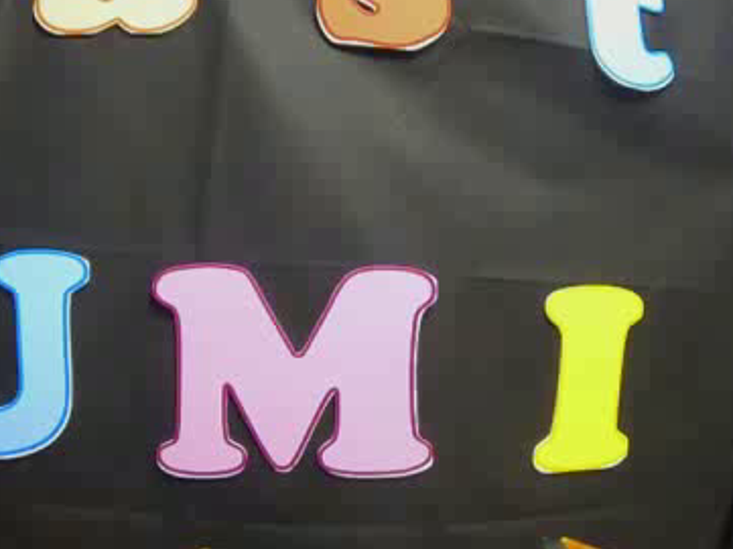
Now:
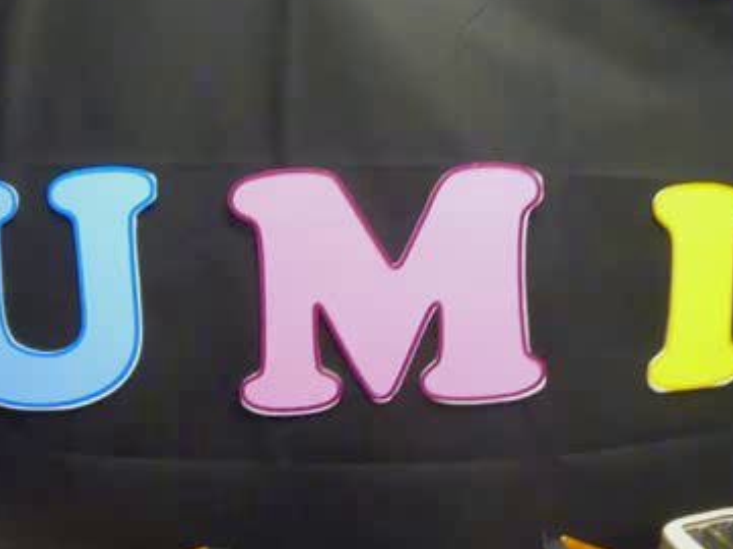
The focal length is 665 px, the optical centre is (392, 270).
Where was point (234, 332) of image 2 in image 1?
[153, 403]
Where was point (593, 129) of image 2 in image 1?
[493, 231]
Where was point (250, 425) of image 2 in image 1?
[166, 484]
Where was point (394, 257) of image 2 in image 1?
[298, 347]
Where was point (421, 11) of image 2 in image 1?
[339, 113]
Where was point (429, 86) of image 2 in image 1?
[341, 187]
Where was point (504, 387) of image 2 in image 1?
[394, 464]
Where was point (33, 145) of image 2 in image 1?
out of view
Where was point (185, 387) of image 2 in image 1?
[110, 447]
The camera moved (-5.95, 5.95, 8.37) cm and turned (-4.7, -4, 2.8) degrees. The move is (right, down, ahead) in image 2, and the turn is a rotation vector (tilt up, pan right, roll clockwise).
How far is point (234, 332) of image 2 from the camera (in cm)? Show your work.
In image 1: (153, 403)
Lens distortion: too large to triangulate
Depth: about 72.9 cm
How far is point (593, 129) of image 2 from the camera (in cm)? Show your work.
In image 1: (493, 231)
Lens distortion: too large to triangulate
Depth: about 79.1 cm
